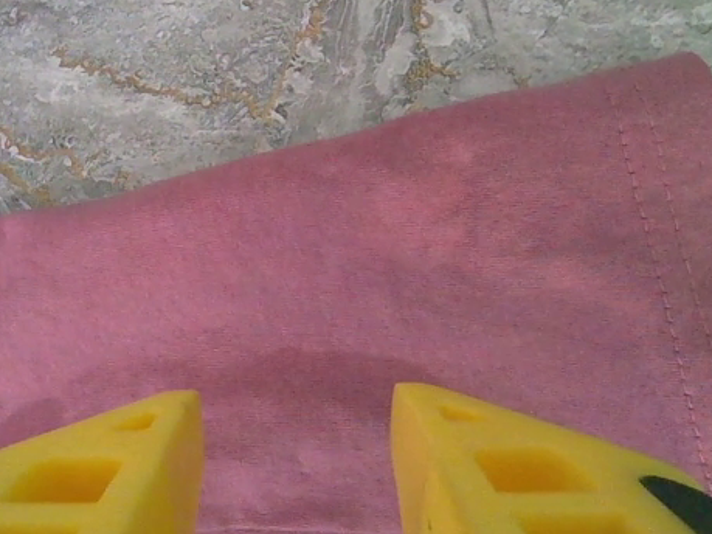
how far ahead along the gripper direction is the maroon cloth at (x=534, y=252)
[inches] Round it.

2 inches

